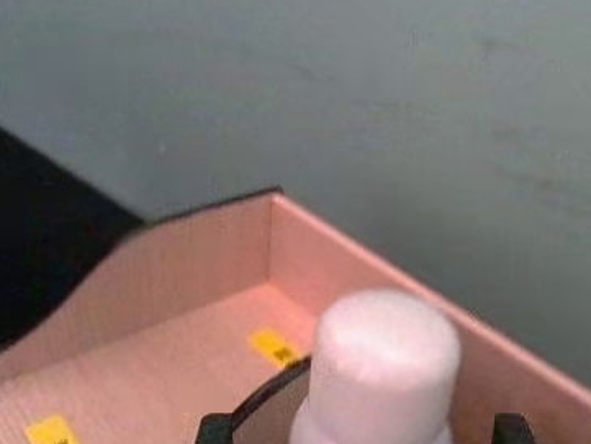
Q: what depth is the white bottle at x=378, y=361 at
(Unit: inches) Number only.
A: 5.6
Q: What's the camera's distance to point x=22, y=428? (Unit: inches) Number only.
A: 10.2
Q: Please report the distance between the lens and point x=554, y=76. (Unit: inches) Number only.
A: 11.1
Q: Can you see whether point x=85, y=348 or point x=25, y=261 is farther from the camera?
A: point x=25, y=261
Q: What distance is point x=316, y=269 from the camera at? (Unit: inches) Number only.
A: 12.5
